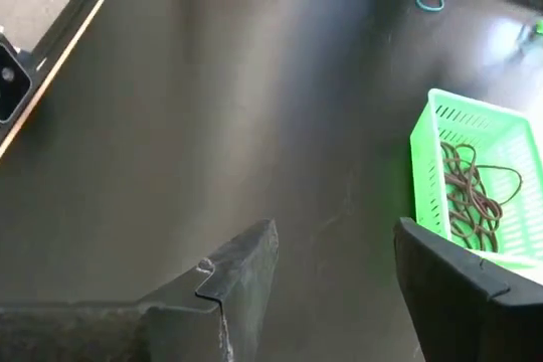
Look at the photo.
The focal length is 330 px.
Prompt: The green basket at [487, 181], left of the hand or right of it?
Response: right

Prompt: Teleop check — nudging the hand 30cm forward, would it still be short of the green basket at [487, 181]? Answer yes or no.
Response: no

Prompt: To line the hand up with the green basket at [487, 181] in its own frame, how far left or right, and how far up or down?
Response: 16.5cm to the right, 5.8cm down

